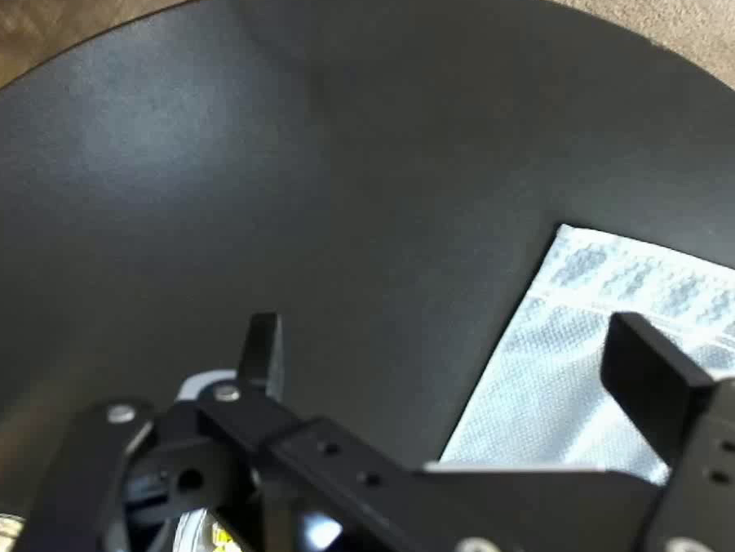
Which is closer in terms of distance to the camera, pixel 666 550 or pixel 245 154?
pixel 666 550

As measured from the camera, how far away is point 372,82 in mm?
420

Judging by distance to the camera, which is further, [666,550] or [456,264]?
[456,264]

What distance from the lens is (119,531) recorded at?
0.267 ft

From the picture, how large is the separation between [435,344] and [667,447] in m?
0.372

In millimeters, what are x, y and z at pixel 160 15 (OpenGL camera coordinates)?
(-135, 169, -384)

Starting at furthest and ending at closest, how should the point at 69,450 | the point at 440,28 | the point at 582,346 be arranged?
the point at 582,346, the point at 440,28, the point at 69,450

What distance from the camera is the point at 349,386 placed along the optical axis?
51.0 centimetres

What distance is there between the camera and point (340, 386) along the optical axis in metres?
0.508

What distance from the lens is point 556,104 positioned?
44.7 cm

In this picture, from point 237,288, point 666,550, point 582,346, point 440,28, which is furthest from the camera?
point 582,346

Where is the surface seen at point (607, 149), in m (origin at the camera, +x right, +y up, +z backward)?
(0.181, 0.095, -0.466)

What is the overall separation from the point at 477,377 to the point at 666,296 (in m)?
0.172

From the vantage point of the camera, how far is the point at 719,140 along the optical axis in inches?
18.79

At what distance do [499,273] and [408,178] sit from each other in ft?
0.368

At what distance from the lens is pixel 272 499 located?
0.095 metres

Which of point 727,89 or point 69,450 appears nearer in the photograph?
point 69,450

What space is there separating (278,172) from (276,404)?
0.341 m

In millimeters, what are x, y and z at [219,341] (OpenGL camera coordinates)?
(-119, -53, -476)

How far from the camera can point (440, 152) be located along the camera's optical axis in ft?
1.465

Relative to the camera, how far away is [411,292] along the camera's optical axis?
0.486 metres

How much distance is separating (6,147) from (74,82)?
6.7 cm

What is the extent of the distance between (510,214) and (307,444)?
408 mm
